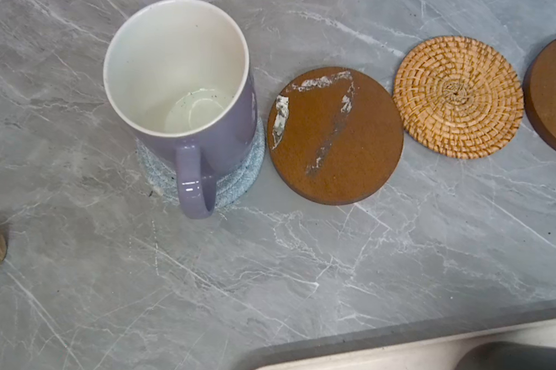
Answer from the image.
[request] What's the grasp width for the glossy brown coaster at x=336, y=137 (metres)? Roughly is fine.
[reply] Approximately 0.11 metres
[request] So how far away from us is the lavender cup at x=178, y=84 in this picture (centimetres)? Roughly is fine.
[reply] Approximately 29 centimetres
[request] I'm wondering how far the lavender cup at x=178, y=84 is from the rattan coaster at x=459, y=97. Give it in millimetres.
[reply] Approximately 227 millimetres
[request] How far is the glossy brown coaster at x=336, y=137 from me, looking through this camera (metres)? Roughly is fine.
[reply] Approximately 0.29 metres
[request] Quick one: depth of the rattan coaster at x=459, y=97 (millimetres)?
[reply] Approximately 308 millimetres
